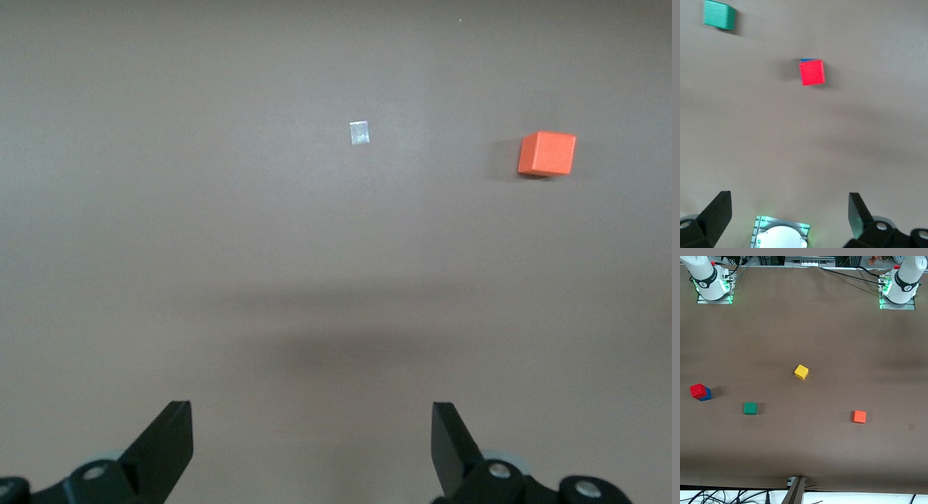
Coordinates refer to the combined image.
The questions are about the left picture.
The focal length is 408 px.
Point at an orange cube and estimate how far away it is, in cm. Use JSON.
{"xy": [547, 153], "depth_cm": 50.7}
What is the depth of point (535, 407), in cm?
61.0
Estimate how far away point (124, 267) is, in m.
0.59
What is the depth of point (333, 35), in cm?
53.8
